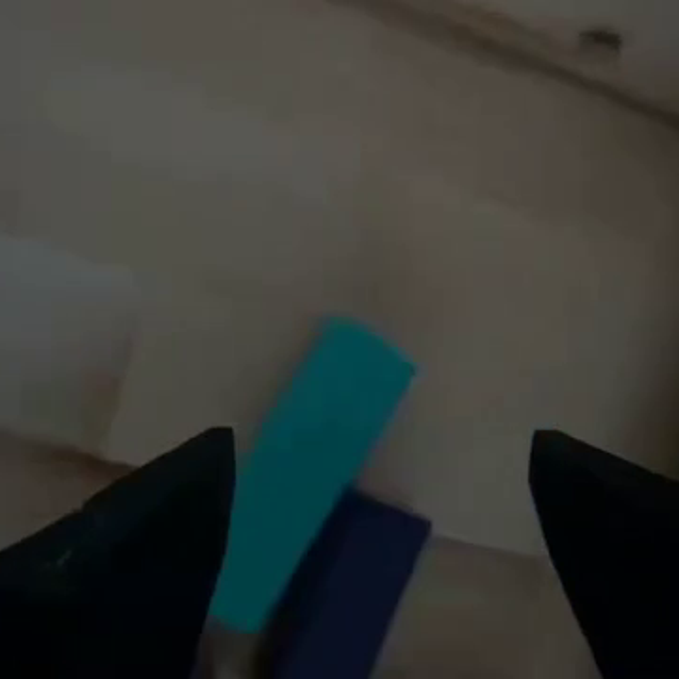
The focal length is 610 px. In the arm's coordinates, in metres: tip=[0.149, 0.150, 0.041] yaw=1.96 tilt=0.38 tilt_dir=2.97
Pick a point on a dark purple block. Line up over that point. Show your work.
Dark purple block: at (351, 585)
Spot straight below the gripper: (339, 412)
Gap right in the image ~ 0.004 m
Gap up in the image ~ -0.044 m
Image right, in the arm's axes = (cos(yaw), sin(yaw)) = (cos(1.96), sin(1.96)) = (-0.379, 0.925)
Image up, in the arm's axes = (-sin(yaw), cos(yaw)) = (-0.925, -0.379)
Move = gap right * image right + gap up * image up = 0.004 * (-0.379, 0.925) + (-0.044) * (-0.925, -0.379) = (0.039, 0.020) m
Goal = tip + move = (0.149, 0.150) + (0.039, 0.020) = (0.188, 0.170) m
Distance to move = sqrt(0.039**2 + 0.020**2) = 0.044 m
Lined up before moving (within 0.02 m)? 0.044 >= 0.02, so no
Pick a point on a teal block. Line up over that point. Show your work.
Teal block: at (314, 463)
Spot straight below the gripper: (339, 412)
Gap right in the image ~ -0.006 m
Gap up in the image ~ -0.012 m
Image right, in the arm's axes = (cos(yaw), sin(yaw)) = (cos(1.96), sin(1.96)) = (-0.379, 0.925)
Image up, in the arm's axes = (-sin(yaw), cos(yaw)) = (-0.925, -0.379)
Move = gap right * image right + gap up * image up = -0.006 * (-0.379, 0.925) + (-0.012) * (-0.925, -0.379) = (0.013, -0.001) m
Goal = tip + move = (0.149, 0.150) + (0.013, -0.001) = (0.162, 0.149) m
Distance to move = sqrt(0.013**2 + (-0.001)**2) = 0.013 m
Lined up before moving (within 0.02 m)? 0.013 < 0.02, so yes
